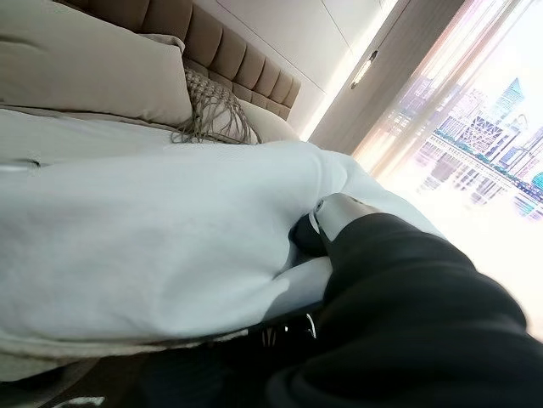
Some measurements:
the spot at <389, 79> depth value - 7.3 ft
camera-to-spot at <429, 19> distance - 6.5 ft
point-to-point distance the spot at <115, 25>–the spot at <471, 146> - 8.1 ft
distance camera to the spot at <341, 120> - 7.9 ft
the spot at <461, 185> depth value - 7.3 ft
